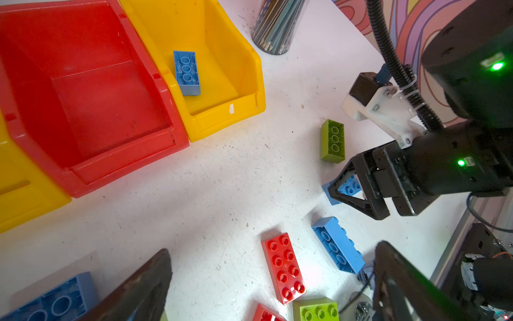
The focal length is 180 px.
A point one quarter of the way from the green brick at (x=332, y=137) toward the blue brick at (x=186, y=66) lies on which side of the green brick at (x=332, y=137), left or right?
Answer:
left
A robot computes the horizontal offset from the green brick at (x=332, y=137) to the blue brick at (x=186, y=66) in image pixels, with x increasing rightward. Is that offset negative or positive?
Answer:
negative
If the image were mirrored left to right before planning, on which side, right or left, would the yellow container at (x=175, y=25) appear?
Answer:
right
